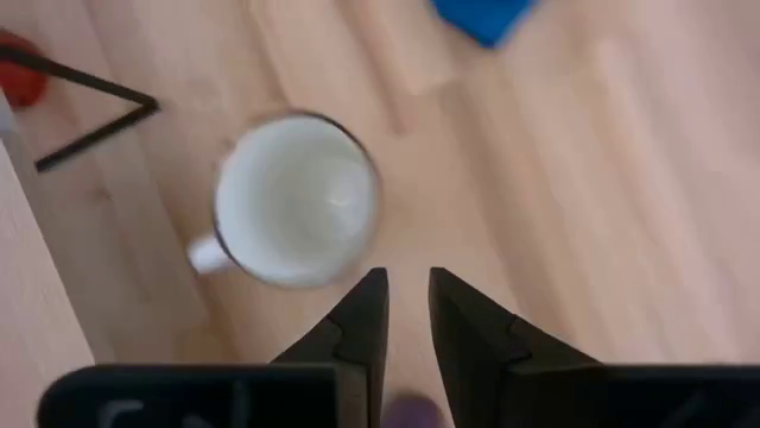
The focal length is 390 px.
**Question:** How far are the fingers' ends from the white mug (inches)? Roughly is fine.
**Answer:** 5 in.

